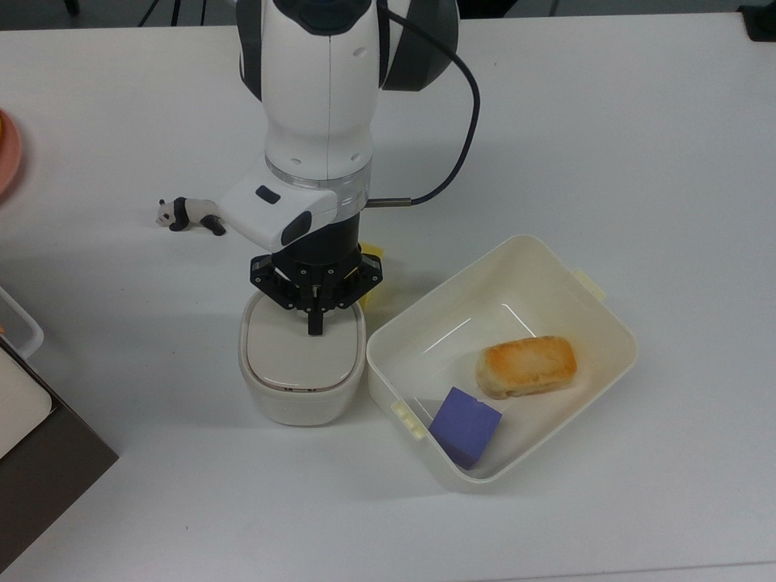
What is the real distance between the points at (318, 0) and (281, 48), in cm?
4.0
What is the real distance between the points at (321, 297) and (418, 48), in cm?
24.6
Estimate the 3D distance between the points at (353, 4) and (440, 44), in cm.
12.0
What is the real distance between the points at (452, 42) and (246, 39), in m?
0.169
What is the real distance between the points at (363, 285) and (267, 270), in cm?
9.2
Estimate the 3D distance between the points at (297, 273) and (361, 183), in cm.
12.4
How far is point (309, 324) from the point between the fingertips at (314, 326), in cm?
2.2
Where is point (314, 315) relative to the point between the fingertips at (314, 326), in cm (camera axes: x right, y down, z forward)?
0.0, -1.3, -2.4
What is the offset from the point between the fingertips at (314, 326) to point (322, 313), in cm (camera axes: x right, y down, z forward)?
0.9, -1.5, -2.6
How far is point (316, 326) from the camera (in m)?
0.736
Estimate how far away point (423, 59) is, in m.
0.582
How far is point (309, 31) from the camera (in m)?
0.474
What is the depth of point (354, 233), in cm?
63.0
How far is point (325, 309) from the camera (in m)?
0.715
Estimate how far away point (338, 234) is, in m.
0.611
